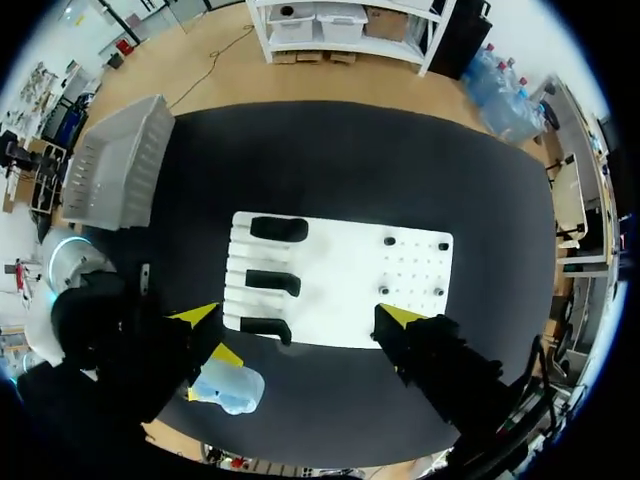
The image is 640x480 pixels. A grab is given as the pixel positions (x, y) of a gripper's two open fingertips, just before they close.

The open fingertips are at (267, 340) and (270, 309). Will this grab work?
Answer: Yes

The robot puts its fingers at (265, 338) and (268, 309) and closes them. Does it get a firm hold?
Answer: Yes

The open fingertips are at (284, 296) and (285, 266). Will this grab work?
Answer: Yes

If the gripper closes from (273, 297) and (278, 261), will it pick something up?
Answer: Yes

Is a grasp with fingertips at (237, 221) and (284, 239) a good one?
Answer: No

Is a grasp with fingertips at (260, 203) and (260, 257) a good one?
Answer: Yes

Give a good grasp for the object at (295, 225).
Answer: [[279, 250], [284, 210]]

